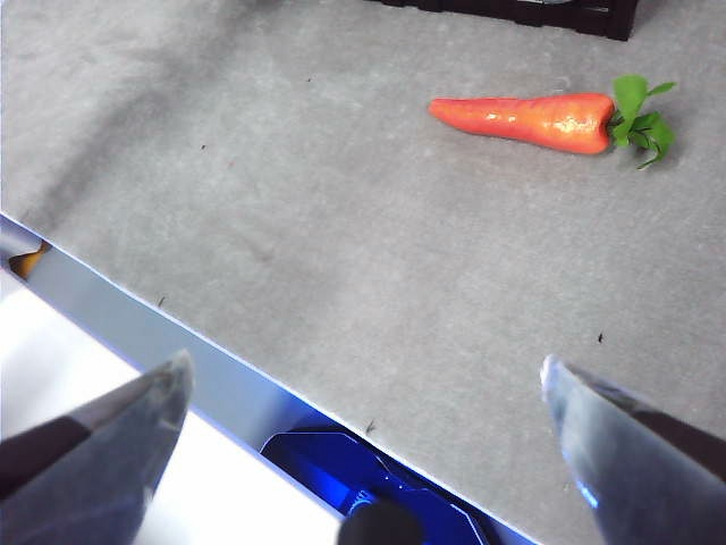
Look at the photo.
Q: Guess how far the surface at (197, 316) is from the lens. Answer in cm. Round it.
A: 43 centimetres
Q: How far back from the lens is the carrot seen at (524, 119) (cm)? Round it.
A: 37 centimetres
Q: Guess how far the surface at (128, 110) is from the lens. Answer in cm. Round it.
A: 55 centimetres
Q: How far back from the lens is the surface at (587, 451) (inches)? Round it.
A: 4 inches
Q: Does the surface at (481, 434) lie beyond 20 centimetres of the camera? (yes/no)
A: yes
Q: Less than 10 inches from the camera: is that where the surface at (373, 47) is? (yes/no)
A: no
